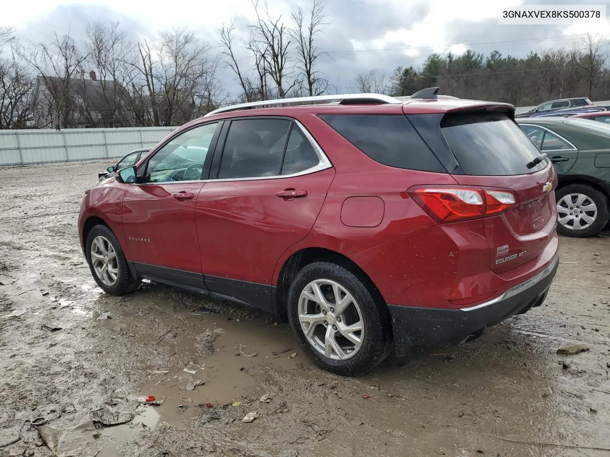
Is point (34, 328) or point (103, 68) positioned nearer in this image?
point (34, 328)

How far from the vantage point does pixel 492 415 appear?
279 cm

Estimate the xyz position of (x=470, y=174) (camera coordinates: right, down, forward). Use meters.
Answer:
(0.94, -0.31, 2.73)

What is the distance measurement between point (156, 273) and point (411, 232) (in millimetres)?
2756

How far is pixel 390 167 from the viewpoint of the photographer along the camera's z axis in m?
2.90

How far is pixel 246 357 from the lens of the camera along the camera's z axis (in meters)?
3.65

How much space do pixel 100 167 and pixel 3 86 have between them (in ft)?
59.8

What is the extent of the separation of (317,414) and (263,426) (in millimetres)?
328

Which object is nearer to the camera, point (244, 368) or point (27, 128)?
point (244, 368)

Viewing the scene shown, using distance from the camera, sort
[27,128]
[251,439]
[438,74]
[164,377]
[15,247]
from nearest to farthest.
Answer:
[251,439]
[164,377]
[15,247]
[27,128]
[438,74]

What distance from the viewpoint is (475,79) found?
6059cm

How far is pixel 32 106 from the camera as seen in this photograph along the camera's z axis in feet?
128

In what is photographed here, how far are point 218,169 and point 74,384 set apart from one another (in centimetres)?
189

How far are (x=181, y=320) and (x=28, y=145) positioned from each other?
2856cm

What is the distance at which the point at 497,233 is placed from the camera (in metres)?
2.72

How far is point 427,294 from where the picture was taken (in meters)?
2.78

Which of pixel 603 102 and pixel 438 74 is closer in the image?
pixel 603 102

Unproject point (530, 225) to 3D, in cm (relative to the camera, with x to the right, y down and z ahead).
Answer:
(140, -2, 298)

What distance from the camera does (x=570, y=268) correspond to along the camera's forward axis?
537 cm

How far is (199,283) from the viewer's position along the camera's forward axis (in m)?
4.11

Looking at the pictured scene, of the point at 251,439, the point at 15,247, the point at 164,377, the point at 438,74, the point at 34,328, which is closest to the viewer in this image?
the point at 251,439

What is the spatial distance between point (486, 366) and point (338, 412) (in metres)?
1.14

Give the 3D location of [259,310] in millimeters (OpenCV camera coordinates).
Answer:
(-438, 790, 4625)
